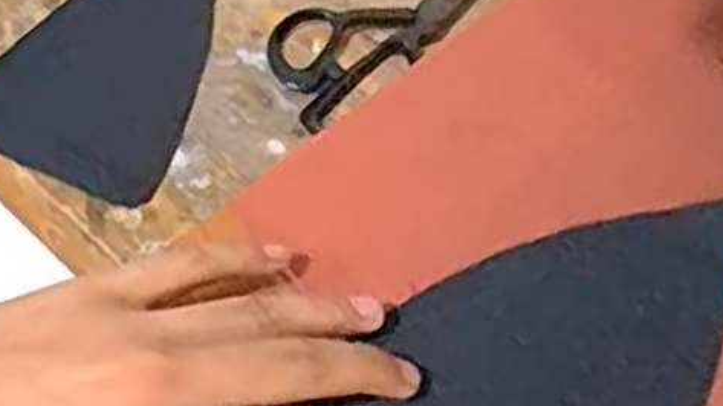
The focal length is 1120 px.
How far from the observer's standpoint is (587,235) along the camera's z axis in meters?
0.42

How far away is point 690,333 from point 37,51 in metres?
0.35

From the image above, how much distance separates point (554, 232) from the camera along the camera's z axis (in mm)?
423

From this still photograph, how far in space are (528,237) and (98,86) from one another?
26.1 cm

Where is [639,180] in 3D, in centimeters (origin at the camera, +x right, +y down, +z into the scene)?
(10.0, -0.9, 43.6)

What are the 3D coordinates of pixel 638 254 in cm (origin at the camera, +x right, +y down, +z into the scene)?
(9.7, 1.8, 42.6)

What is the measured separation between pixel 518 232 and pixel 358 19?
0.25 m

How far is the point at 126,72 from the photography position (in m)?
0.58

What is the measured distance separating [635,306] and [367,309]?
102mm

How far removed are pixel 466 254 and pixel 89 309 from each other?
0.14 metres

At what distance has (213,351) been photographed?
0.33 m

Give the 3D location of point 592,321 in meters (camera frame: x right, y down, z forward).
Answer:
(0.078, 0.041, 0.411)

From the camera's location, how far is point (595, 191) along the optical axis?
16.99 inches

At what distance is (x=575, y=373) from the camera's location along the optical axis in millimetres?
401

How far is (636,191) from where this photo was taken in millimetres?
435

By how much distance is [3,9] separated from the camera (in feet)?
1.95

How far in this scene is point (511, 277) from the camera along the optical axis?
1.354ft

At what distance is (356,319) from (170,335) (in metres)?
0.07
